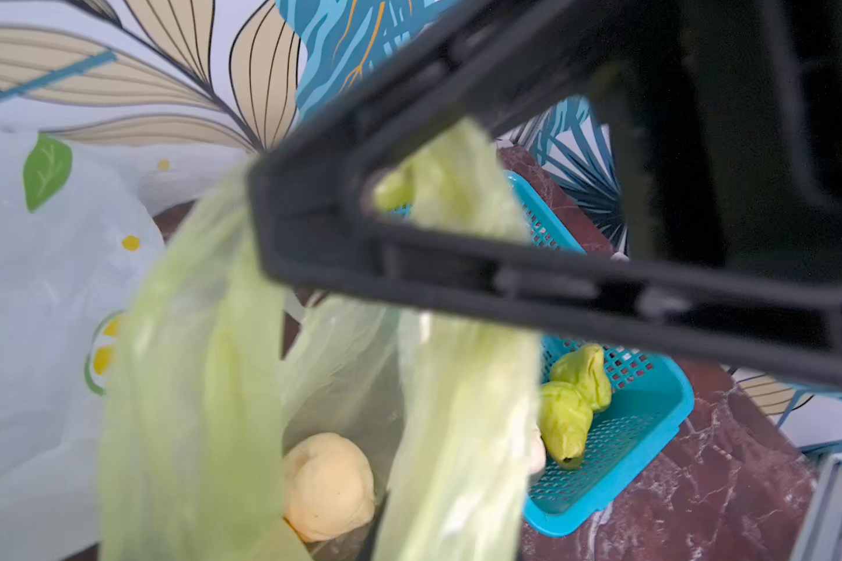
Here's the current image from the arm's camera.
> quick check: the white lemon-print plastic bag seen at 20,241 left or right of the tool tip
left
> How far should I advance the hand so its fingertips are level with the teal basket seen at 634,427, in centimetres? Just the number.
23.4
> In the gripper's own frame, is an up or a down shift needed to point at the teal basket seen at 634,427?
down
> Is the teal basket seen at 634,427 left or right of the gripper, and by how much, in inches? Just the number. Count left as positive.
-8.0
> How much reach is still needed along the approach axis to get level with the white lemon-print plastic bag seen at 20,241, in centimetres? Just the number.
17.5
